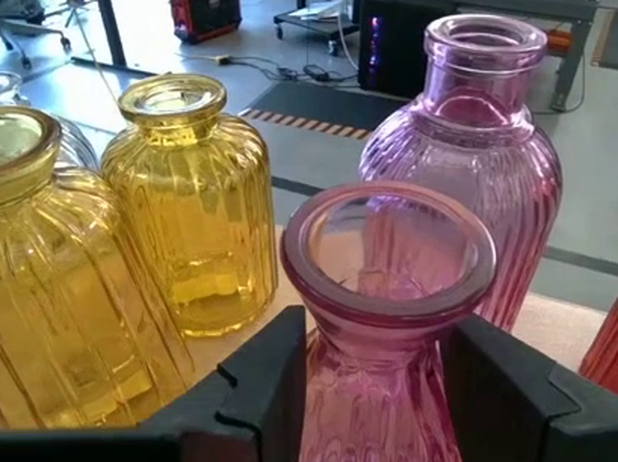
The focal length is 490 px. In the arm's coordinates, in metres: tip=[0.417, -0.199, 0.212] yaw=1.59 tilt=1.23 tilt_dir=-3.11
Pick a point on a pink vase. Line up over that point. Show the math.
Pink vase: at (383, 367)
Going straight down, the gripper lands at: (377, 327)
Offset right in the picture ≈ 0.000 m
Offset up in the picture ≈ -0.016 m
Picture right, in the arm's axes = (cos(yaw), sin(yaw)) = (cos(1.59), sin(1.59)) = (-0.019, 1.000)
Picture up, in the arm's axes = (-sin(yaw), cos(yaw)) = (-1.000, -0.019)
Move = offset right × picture right + offset up × picture up = 0.000 × (-0.019, 1.000) + (-0.016) × (-1.000, -0.019) = (0.016, 0.000) m
Target = tip + move = (0.417, -0.199) + (0.016, 0.000) = (0.433, -0.199) m
Length of the move = √(0.016² + 0.000²) = 0.016 m
Already lined up (within 0.02 m)? 0.016 < 0.02, so yes
